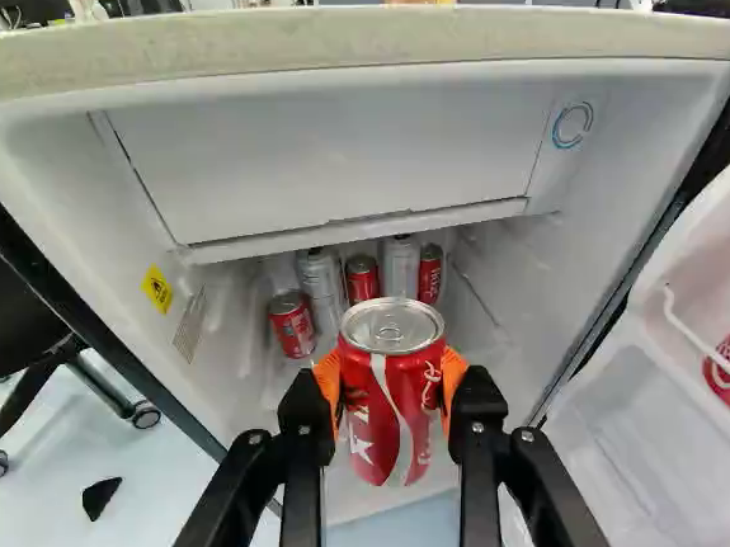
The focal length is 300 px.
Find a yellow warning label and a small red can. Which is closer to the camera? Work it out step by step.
Yellow warning label: pixel (155, 286), depth ≈ 23.1 cm
Small red can: pixel (291, 315), depth ≈ 42.2 cm
Comparison: 23.1 < 42.2
Closer to the camera: yellow warning label
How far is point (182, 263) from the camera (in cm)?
27.7
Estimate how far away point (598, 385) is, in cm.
26.9
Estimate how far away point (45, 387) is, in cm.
87.7
